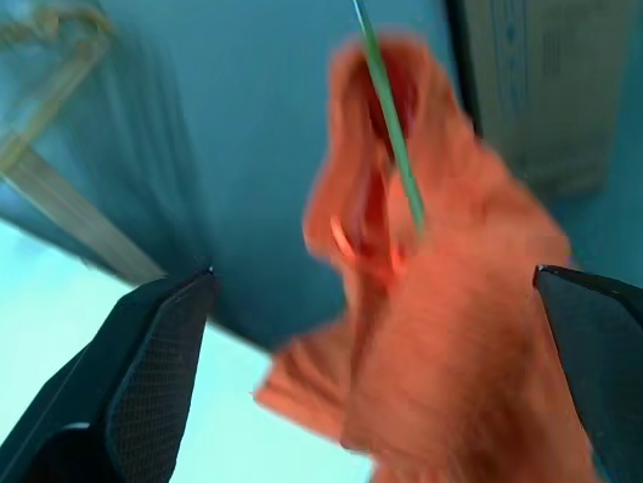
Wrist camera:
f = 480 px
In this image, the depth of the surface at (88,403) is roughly 61 millimeters.
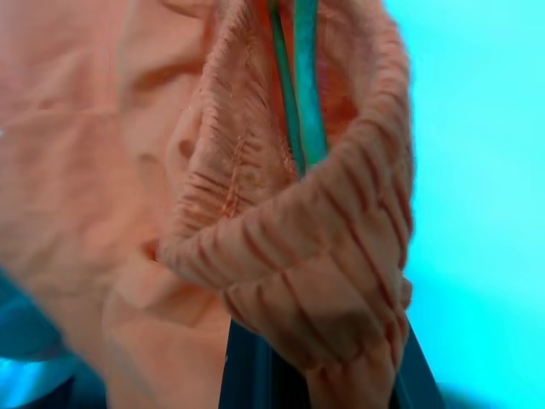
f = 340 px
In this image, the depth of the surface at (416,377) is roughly 60 millimeters.
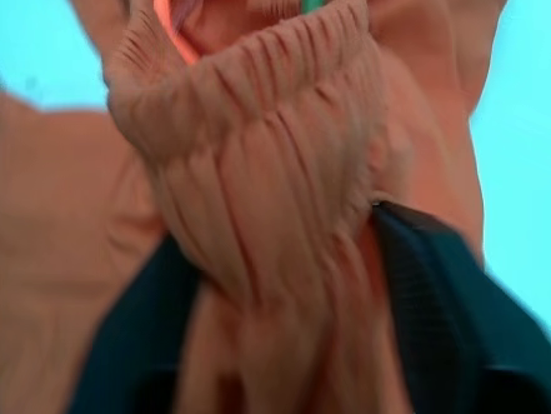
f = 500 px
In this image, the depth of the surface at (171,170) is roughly 70 millimeters.
